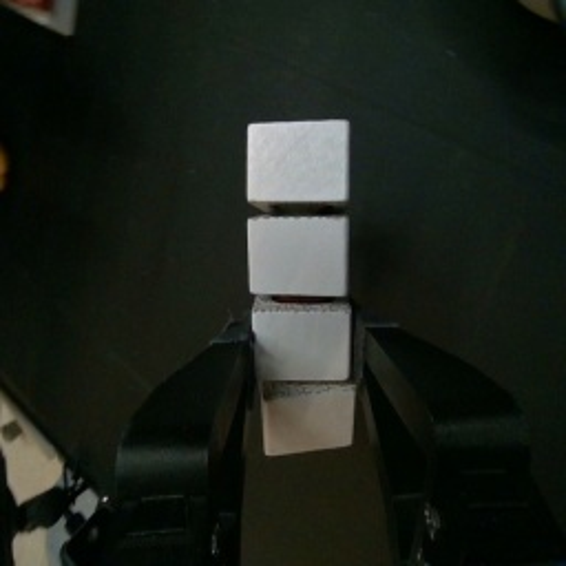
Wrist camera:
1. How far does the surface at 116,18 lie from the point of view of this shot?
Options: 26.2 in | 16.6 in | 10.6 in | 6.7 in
10.6 in
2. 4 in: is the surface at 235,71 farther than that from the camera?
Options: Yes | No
Yes
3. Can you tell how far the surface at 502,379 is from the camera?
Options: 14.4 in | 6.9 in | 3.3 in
6.9 in
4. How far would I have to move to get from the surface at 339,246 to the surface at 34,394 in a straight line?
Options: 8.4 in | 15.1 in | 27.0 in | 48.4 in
15.1 in
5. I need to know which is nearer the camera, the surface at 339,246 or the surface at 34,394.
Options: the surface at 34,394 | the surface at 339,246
the surface at 339,246
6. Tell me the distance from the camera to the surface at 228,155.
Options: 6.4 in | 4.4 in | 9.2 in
9.2 in
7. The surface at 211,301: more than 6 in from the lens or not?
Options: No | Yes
Yes
